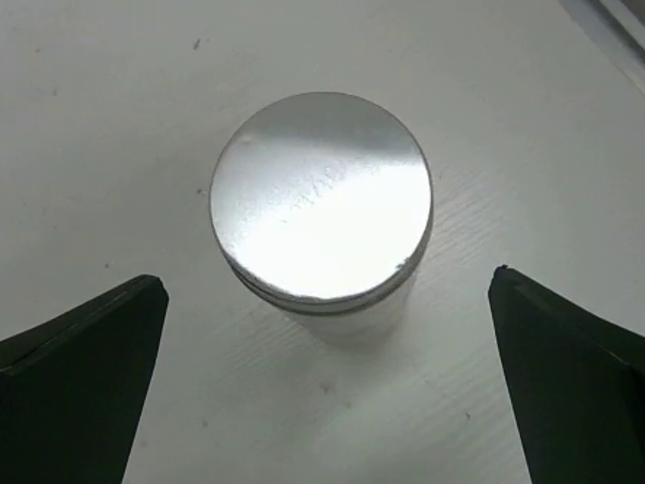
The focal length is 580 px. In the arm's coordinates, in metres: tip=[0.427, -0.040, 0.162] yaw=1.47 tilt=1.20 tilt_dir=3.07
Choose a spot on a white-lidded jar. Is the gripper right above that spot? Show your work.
White-lidded jar: pixel (321, 191)
Going straight down, the gripper lands at: (325, 286)
Error right in the picture ≈ 0.001 m
Error up in the picture ≈ 0.022 m
Picture right, in the arm's axes = (cos(yaw), sin(yaw)) = (cos(1.47), sin(1.47)) = (0.101, 0.995)
Picture up, in the arm's axes = (-sin(yaw), cos(yaw)) = (-0.995, 0.101)
Move = error right × picture right + error up × picture up = 0.001 × (0.101, 0.995) + 0.022 × (-0.995, 0.101) = (-0.022, 0.003) m
New position = tip + move = (0.427, -0.040) + (-0.022, 0.003) = (0.405, -0.037) m
Length of the move = √((-0.022)² + 0.003²) = 0.022 m
Lined up (within 0.02 m)? 0.022 ≥ 0.02, so no
